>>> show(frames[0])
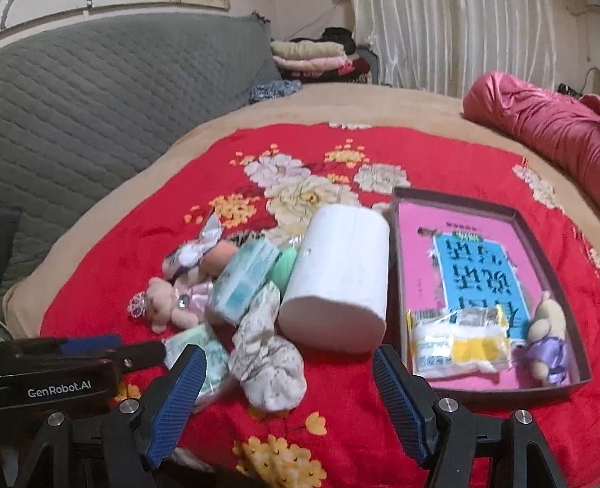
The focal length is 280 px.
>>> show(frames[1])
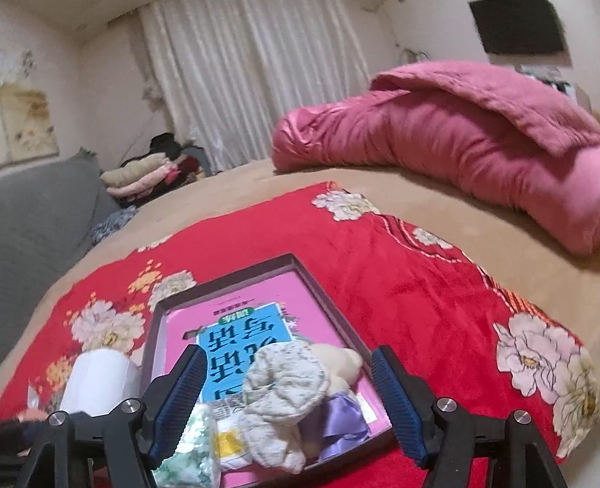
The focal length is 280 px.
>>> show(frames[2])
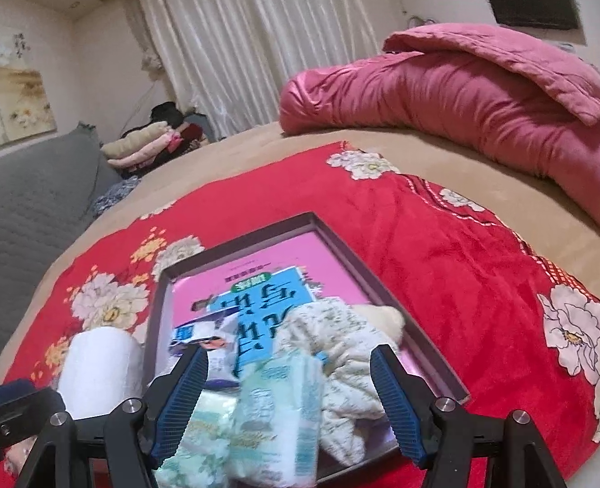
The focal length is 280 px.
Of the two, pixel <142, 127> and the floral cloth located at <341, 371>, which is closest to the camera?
floral cloth located at <341, 371>
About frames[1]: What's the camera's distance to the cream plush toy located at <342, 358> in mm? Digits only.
217
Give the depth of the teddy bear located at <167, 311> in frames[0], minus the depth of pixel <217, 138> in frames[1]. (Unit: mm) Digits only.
-2376
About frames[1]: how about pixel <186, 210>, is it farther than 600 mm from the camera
yep
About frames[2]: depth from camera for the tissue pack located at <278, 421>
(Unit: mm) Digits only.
116
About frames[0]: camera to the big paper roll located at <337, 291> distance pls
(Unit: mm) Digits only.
203
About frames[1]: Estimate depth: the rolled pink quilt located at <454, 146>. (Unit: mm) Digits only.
504
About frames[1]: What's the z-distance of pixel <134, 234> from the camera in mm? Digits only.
990
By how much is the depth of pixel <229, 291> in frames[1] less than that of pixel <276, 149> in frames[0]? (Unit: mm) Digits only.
239
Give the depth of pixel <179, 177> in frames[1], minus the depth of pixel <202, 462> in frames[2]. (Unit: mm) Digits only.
1778
